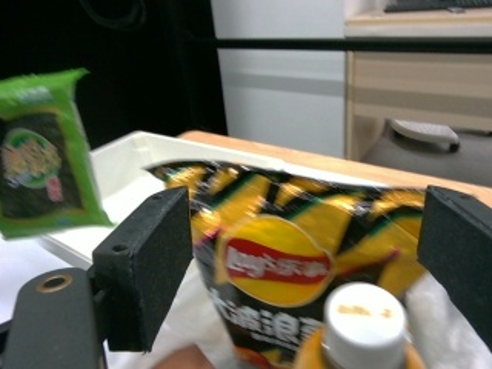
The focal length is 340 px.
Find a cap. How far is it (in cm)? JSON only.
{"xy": [365, 315], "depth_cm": 12.6}
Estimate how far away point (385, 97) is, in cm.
148.9
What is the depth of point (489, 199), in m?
0.475
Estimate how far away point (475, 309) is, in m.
0.078
